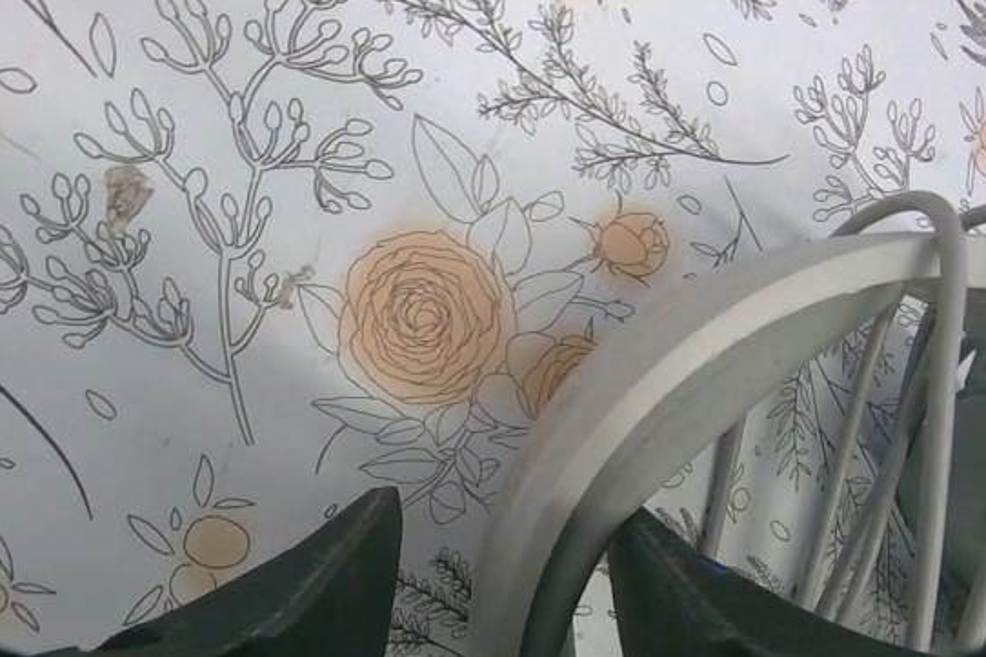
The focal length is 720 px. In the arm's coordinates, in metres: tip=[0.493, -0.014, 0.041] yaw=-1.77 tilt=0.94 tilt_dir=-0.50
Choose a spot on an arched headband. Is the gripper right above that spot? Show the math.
Arched headband: pixel (559, 472)
Going straight down, the gripper lands at: (501, 511)
Gap right in the image ≈ -0.001 m
Gap up in the image ≈ 0.010 m
Image right, in the arm's axes = (cos(yaw), sin(yaw)) = (cos(-1.77), sin(-1.77)) = (-0.198, -0.980)
Image up, in the arm's axes = (-sin(yaw), cos(yaw)) = (0.980, -0.198)
Move = gap right * image right + gap up * image up = -0.001 * (-0.198, -0.980) + 0.010 * (0.980, -0.198) = (0.010, -0.001) m
Target = tip + move = (0.493, -0.014) + (0.010, -0.001) = (0.503, -0.015) m
Distance to move = sqrt(0.010^2 + (-0.001)^2) = 0.010 m
Lined up (within 0.02 m)? 0.010 < 0.02, so yes
